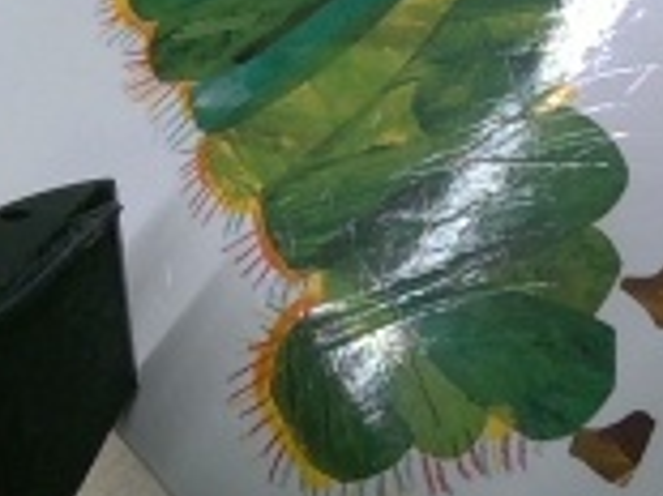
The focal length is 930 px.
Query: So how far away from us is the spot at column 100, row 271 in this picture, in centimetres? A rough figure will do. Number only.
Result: 9
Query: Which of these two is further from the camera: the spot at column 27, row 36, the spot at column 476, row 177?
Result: spot at column 27, row 36
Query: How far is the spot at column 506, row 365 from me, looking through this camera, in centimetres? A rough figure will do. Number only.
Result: 8
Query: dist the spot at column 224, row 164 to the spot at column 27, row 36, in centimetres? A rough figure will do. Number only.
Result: 4
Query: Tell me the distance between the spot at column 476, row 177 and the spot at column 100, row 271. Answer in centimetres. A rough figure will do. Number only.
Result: 3
